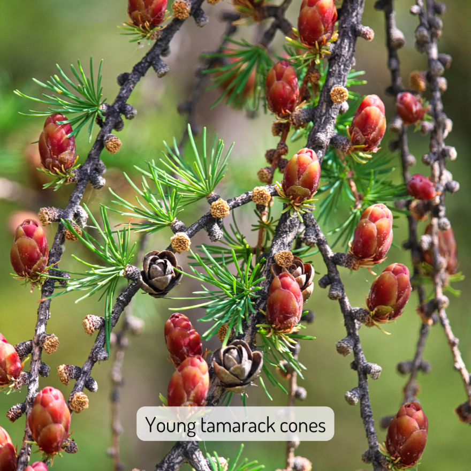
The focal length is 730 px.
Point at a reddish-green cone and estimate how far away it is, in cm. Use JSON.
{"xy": [50, 420], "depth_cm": 16.9}
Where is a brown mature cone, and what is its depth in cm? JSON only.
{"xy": [236, 365], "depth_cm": 17.2}
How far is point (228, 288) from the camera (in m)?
0.191
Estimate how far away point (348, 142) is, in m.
0.205
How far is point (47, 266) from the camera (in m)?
0.191
